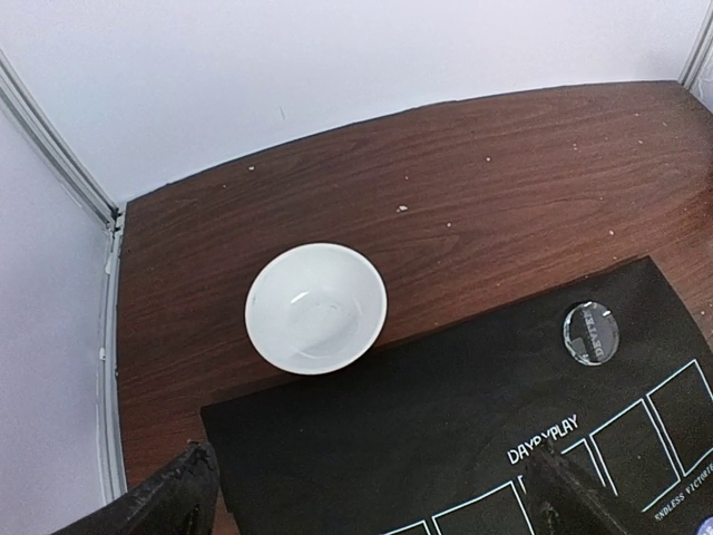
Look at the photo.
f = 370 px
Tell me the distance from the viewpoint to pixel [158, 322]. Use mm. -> 365mm.
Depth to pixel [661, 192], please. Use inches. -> 15.8in.
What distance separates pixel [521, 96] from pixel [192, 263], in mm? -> 534mm.
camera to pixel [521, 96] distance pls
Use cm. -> 51.2cm.
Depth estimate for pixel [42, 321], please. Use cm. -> 30.4cm.
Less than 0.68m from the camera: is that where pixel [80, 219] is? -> Yes.
